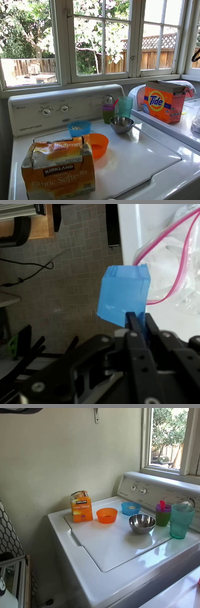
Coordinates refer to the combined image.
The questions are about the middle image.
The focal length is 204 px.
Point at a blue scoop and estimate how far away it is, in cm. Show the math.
Position in the image: (125, 289)
Opposite edges: (119, 326), (128, 265)
Size in the image = √((128 − 119)² + (326 − 265)²) = 62 px
Actual size ≈ 5.2 cm
Distance from the camera = focal length × actual size ÷ size in the image = 204 × 5.2 ÷ 62 = 17.1 cm
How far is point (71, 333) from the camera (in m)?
1.597
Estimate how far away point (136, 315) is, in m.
0.164
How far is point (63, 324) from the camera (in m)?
1.599
